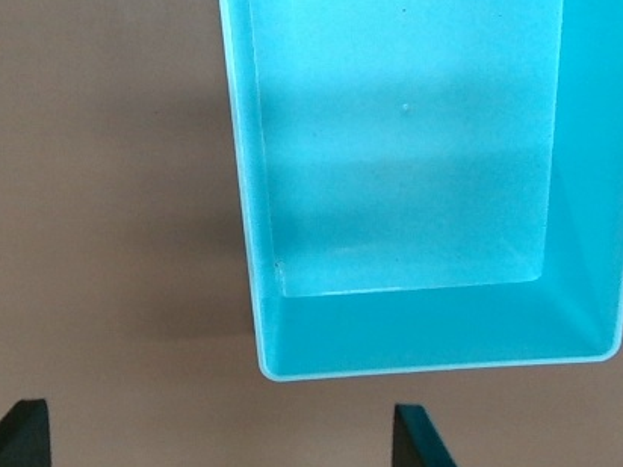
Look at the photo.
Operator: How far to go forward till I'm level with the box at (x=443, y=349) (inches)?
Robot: 9.1 inches
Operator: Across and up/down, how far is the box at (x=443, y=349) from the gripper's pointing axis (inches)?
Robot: right 5.4 inches, down 2.6 inches
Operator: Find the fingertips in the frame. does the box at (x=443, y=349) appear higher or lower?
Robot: higher
